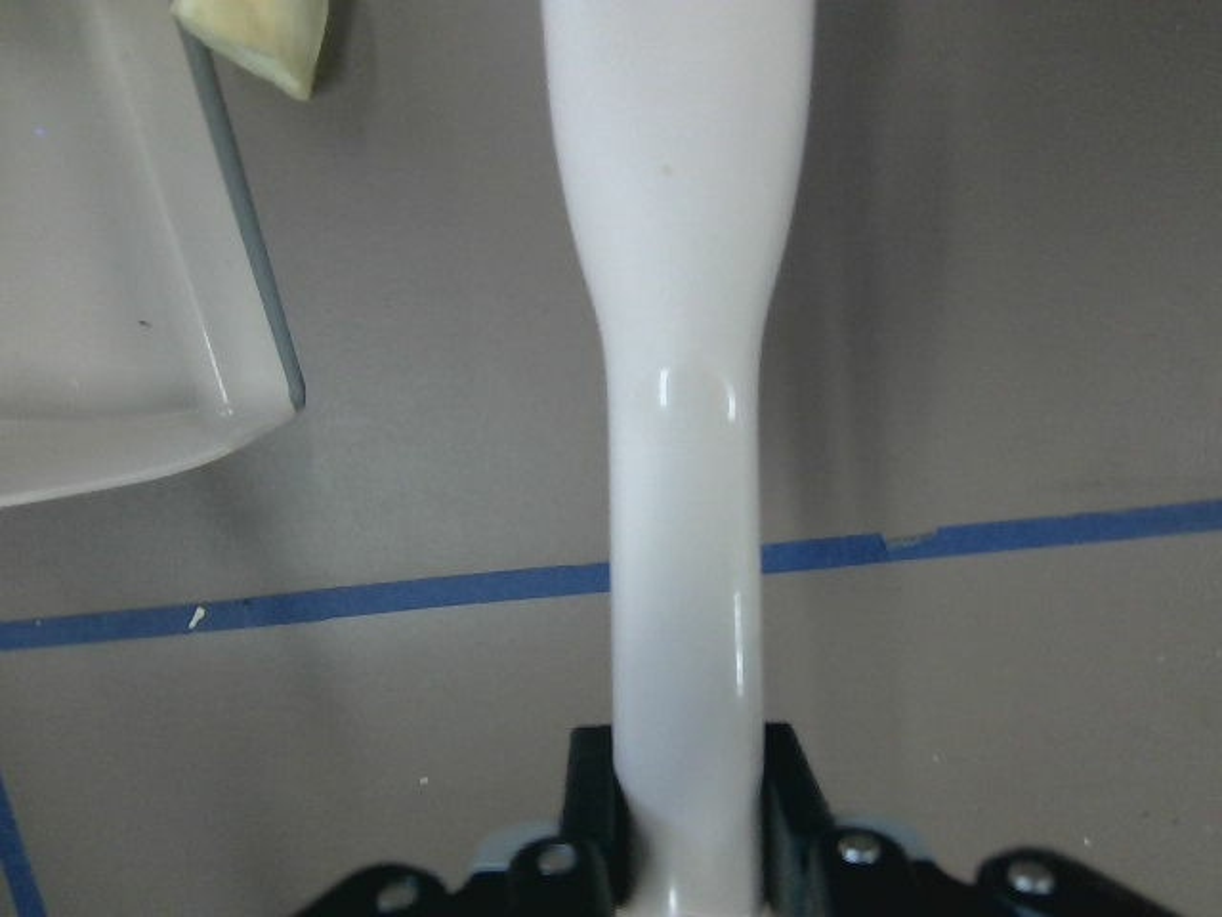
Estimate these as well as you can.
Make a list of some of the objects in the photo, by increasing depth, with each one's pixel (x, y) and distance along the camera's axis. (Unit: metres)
1. blue tape: [953, 541], 0.269 m
2. blue tape: [18, 885], 0.299 m

